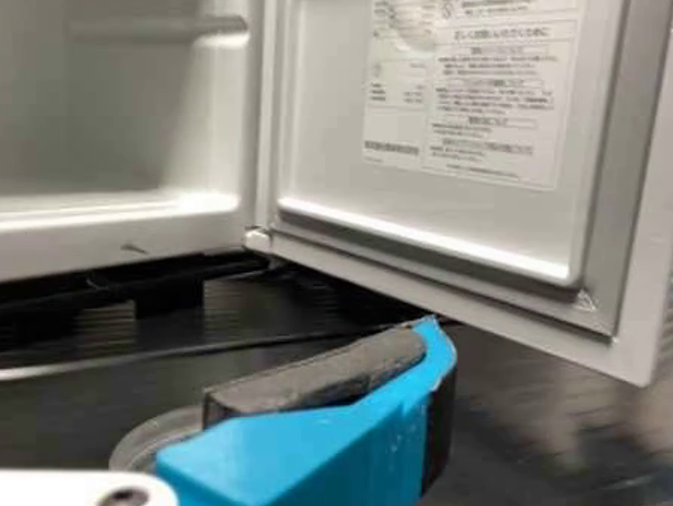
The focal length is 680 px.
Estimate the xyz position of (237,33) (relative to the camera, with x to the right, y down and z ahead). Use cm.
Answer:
(-7.9, -17.5, 54.3)

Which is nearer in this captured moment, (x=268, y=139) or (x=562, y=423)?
(x=562, y=423)

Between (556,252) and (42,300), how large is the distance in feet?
1.012

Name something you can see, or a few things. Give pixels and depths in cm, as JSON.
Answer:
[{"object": "paper label", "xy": [468, 65], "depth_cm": 38.1}]

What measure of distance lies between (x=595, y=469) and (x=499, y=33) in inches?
8.92

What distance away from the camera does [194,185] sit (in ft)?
1.960

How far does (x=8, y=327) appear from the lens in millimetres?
425

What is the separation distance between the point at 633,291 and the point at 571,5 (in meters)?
0.141

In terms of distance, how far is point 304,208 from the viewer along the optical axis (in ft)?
1.655

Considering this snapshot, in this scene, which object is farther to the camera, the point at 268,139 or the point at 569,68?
the point at 268,139

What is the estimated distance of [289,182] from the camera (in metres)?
0.527

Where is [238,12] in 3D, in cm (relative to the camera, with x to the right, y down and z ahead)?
(-7.7, -18.9, 53.6)

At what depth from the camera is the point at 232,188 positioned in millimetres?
564

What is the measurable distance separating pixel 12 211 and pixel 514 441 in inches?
13.71

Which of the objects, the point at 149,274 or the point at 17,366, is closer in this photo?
the point at 17,366

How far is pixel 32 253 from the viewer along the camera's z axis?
427 millimetres

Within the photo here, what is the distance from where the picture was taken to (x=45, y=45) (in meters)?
0.681

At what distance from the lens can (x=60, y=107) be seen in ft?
2.299
